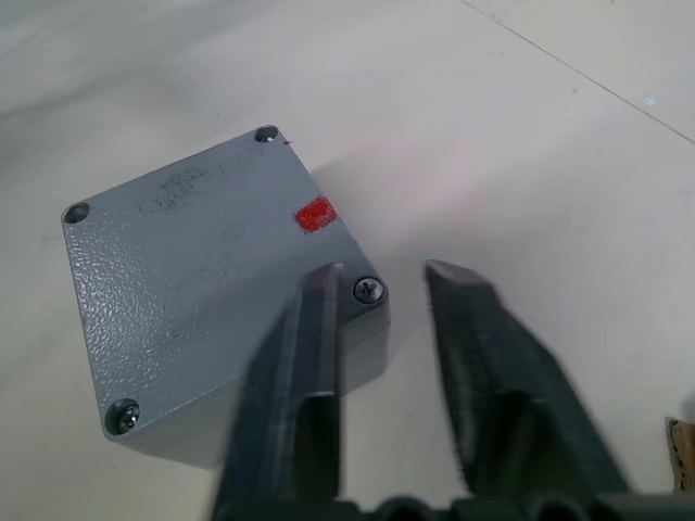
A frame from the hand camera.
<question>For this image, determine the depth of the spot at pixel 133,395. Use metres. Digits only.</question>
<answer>0.098</answer>
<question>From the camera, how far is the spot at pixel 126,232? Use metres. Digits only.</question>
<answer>0.125</answer>
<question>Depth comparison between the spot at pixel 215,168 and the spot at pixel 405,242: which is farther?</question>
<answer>spot at pixel 405,242</answer>
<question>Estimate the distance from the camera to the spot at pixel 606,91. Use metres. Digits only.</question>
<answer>0.222</answer>
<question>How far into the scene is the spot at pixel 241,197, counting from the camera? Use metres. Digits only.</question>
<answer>0.130</answer>
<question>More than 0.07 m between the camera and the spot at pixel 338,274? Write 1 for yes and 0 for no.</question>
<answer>1</answer>
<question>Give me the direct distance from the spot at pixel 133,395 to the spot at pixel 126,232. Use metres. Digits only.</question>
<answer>0.050</answer>
